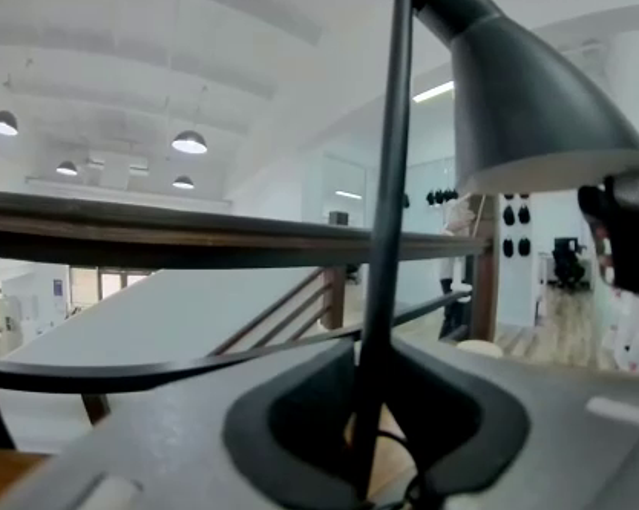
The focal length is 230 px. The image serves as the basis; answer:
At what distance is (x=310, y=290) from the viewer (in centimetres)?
215.0

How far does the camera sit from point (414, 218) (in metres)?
3.679

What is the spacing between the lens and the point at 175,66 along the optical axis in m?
2.669

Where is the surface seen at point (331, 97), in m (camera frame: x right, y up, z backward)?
(0.084, 1.709, -2.171)

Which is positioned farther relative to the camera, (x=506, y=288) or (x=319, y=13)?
(x=506, y=288)

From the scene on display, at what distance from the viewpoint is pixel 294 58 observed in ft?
8.979

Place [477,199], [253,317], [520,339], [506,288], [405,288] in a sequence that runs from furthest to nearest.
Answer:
[405,288] → [506,288] → [520,339] → [253,317] → [477,199]

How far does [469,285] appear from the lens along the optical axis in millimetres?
939

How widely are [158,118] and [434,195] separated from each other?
5403 millimetres

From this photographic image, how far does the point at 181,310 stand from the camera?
1.579 m

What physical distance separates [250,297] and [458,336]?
150.3 cm

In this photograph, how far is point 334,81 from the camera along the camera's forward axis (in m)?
2.125

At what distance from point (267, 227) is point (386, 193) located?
27.4cm

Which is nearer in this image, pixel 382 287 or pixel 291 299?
pixel 382 287

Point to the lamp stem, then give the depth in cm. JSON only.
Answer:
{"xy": [383, 218], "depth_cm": 8.7}

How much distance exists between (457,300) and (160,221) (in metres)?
1.013

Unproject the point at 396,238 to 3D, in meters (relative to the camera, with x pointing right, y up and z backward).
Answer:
(0.030, 0.006, -0.087)

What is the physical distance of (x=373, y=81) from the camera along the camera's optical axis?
165.0 cm
